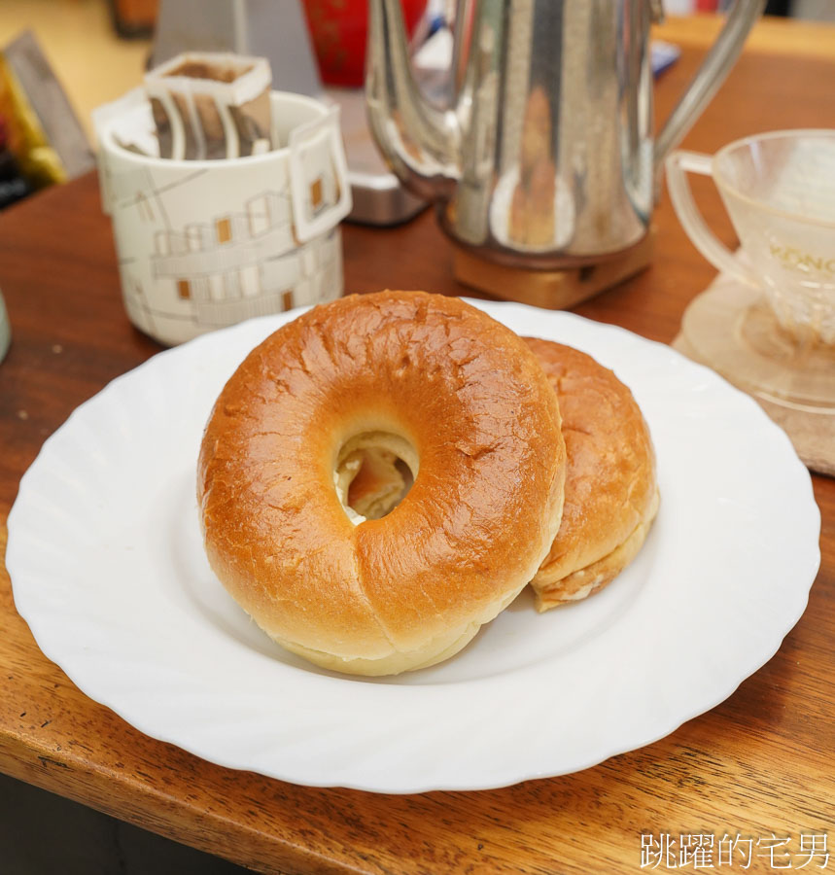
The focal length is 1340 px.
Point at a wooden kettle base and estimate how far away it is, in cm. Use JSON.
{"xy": [550, 280], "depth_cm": 59.3}
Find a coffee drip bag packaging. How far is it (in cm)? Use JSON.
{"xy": [211, 106], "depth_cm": 54.5}
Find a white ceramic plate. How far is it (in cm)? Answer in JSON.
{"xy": [461, 707], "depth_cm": 39.4}
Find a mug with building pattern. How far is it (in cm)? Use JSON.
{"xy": [224, 219], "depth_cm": 53.6}
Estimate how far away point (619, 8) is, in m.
0.531
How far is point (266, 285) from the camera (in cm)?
55.8
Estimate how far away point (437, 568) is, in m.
0.400
